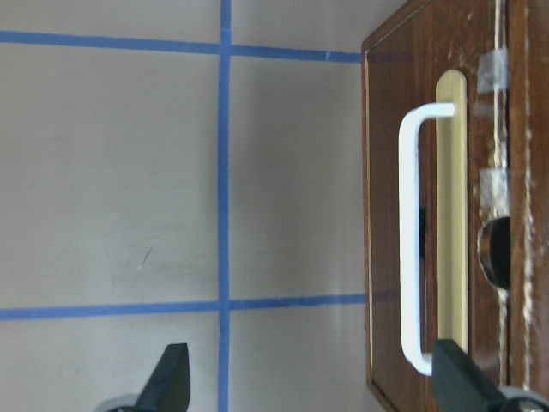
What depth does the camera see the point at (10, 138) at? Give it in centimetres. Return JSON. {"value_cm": 35.0}
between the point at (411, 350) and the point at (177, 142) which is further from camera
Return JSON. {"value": "point at (177, 142)"}
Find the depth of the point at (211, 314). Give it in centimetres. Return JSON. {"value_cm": 38.7}
